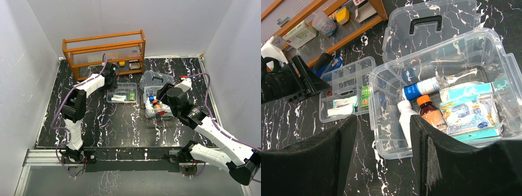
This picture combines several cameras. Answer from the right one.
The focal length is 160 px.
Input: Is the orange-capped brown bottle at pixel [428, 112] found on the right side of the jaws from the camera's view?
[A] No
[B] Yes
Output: [B]
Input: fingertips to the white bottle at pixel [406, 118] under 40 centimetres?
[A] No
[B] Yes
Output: [B]
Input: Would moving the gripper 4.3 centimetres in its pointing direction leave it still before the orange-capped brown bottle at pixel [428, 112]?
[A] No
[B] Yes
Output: [B]
